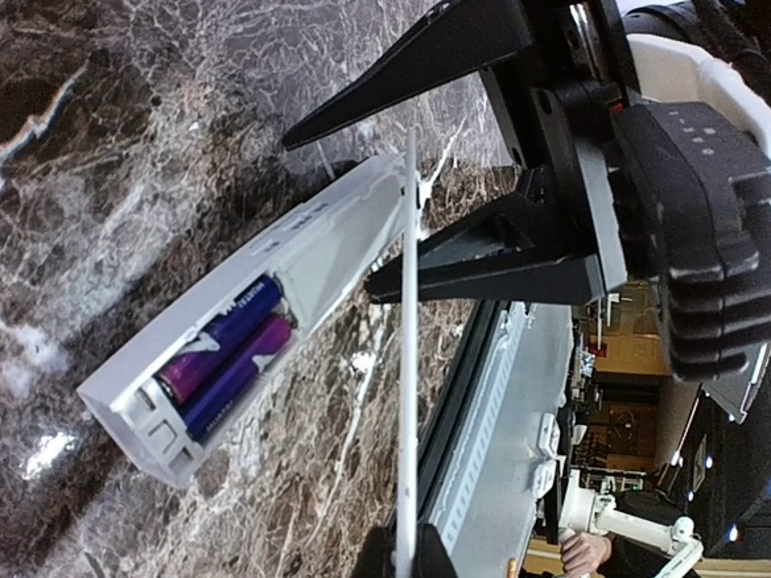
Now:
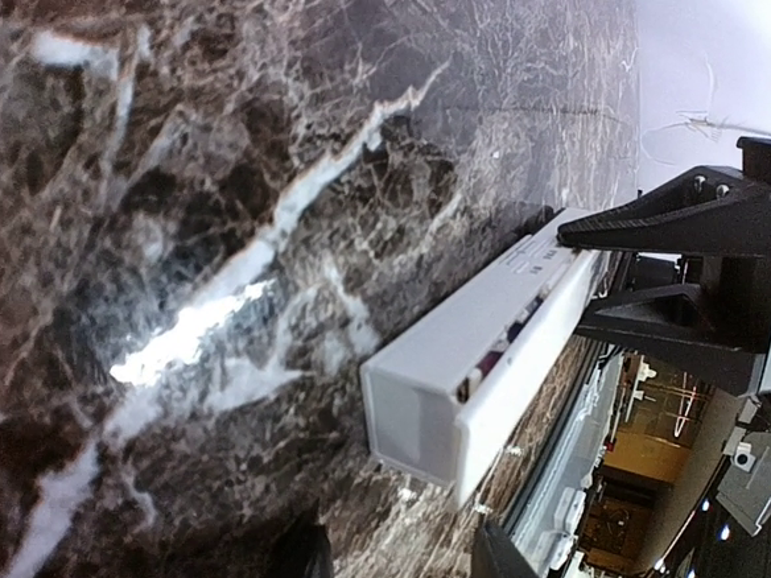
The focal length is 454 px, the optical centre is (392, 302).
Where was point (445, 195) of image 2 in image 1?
[116, 195]
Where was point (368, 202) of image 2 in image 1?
[6, 241]
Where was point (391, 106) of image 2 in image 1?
[8, 146]
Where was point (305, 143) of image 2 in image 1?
out of view
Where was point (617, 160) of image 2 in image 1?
hidden
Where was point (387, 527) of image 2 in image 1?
[184, 519]
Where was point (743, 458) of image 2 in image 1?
hidden
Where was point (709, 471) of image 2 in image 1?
hidden
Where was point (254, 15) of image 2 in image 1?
out of view
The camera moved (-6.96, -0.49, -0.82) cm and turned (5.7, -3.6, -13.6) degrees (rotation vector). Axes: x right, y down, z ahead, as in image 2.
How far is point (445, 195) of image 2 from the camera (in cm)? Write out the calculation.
Same point in image 1: (116, 195)
Lens distortion: too large to triangulate
Depth ≈ 11.2 cm
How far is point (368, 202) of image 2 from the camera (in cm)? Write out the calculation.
Same point in image 1: (6, 241)
Lens distortion: too large to triangulate
Depth ≈ 8.8 cm
